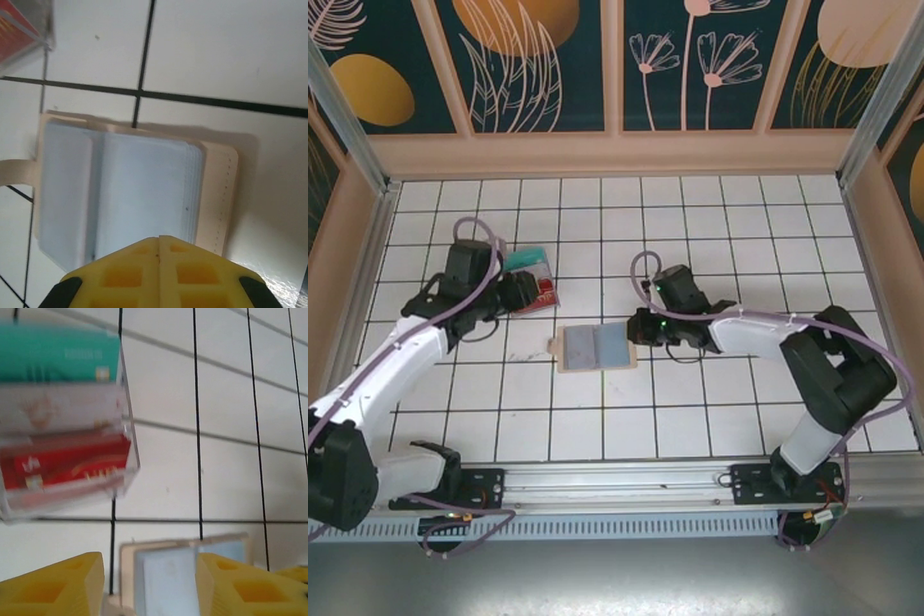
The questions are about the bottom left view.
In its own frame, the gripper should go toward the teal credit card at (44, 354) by 7.0 centimeters left and 6.3 centimeters up.
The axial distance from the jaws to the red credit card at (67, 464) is 9.8 centimeters.
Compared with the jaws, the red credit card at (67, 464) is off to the left.
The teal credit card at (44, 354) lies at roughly 17.5 centimeters from the camera.
